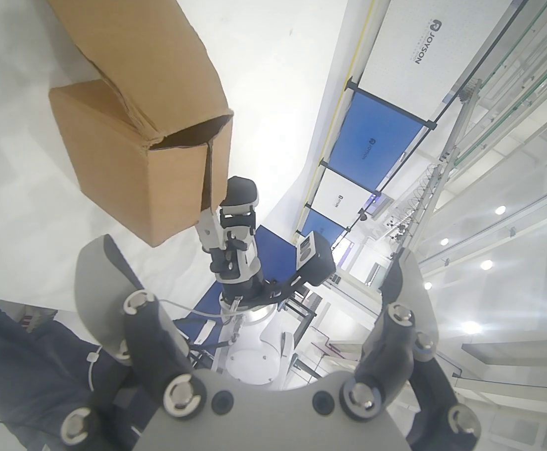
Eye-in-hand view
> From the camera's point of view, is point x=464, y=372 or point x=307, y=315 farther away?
Point x=464, y=372
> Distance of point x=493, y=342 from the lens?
14 feet
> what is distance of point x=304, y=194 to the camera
15 feet
